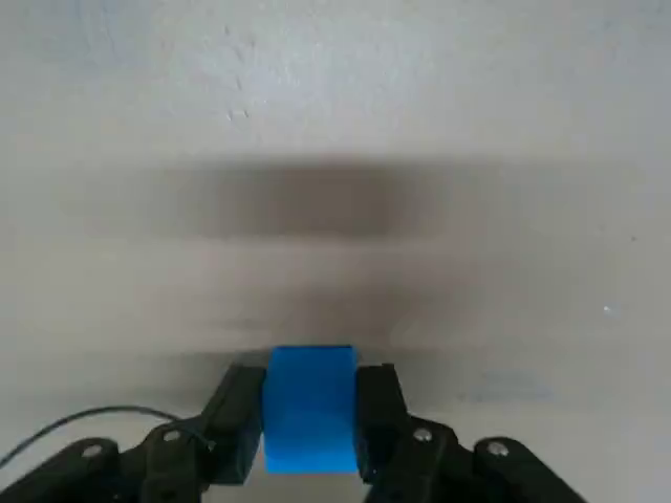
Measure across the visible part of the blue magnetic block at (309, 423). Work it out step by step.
Actual size ≈ 4.5 cm
Endpoints: (309, 347), (309, 473)
Size in pixels = 473 - 347 = 126 px
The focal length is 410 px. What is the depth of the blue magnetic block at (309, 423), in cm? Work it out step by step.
Distance = focal length · actual size / size in pixels = 410 · 4.5 / 126 = 14.6 cm
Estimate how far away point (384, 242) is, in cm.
16.0
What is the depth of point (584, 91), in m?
0.145
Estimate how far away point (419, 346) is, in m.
0.174
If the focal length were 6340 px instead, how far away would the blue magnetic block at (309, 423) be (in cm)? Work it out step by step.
Distance = focal length · actual size / size in pixels = 6340 · 4.5 / 126 = 226.4 cm
